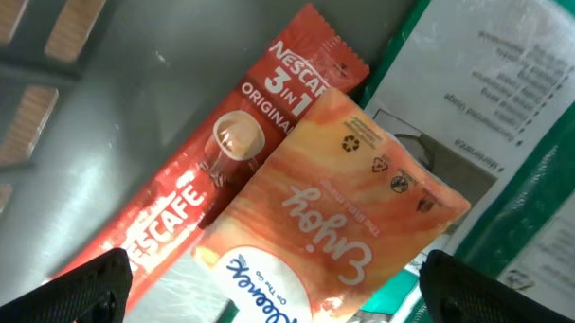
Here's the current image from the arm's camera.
If the photo were read like a map with north at the top, which of the orange packet at pixel 340,209 or the long red coffee packet at pixel 308,62 would be further north?
The long red coffee packet.

Discarding the one that sits lower in the picture, which of the long red coffee packet at pixel 308,62 or the orange packet at pixel 340,209 is kept?
The long red coffee packet.

